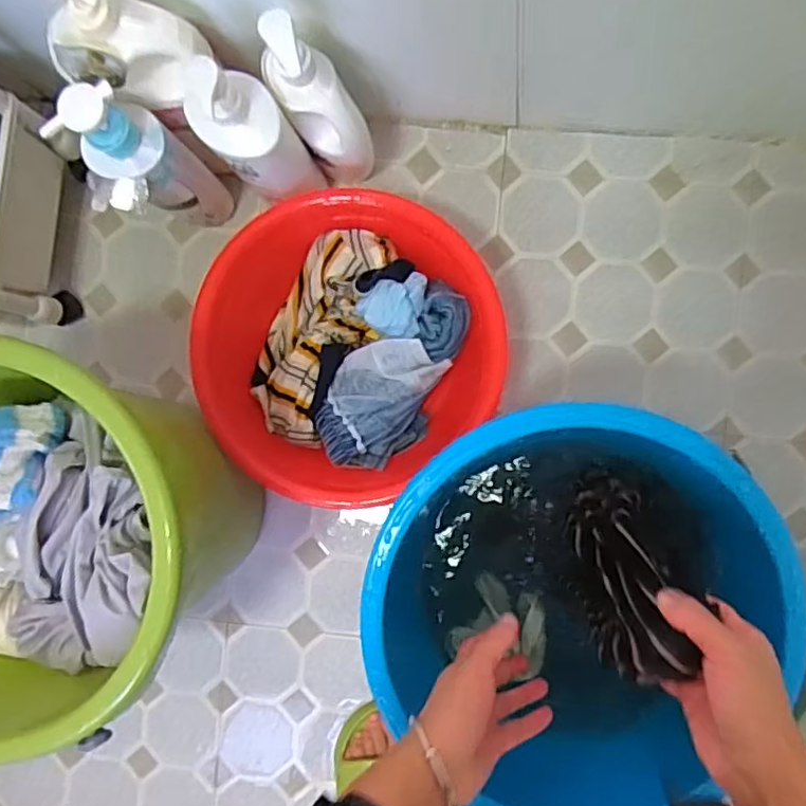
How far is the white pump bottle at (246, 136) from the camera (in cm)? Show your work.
Edge pixels: (192, 59), (323, 188)
Real size ≈ 18.5 cm
Size in pixels = sqrt((323 - 192)^2 + (188 - 59)^2) = 184 px
Focal length ≈ 640 px
Distance from the camera = focal length * real size / size in pixels = 640 * 18.5 / 184 = 64.3 cm
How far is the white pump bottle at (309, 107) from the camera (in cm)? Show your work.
Edge pixels: (261, 14), (367, 179)
Real size ≈ 20.1 cm
Size in pixels = sqrt((367 - 261)^2 + (179 - 14)^2) = 196 px
Distance from the camera = focal length * real size / size in pixels = 640 * 20.1 / 196 = 65.6 cm
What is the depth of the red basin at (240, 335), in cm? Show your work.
Edge pixels: (189, 349), (510, 349)
Real size ≈ 37.1 cm
Size in pixels = 510 - 189 = 321 px
Distance from the camera = focal length * real size / size in pixels = 640 * 37.1 / 321 = 74.0 cm
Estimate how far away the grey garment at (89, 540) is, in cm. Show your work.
Edge pixels: (82, 409), (58, 670)
Real size ≈ 23.7 cm
Size in pixels = sqrt((82 - 58)^2 + (670 - 409)^2) = 262 px
Distance from the camera = focal length * real size / size in pixels = 640 * 23.7 / 262 = 57.9 cm
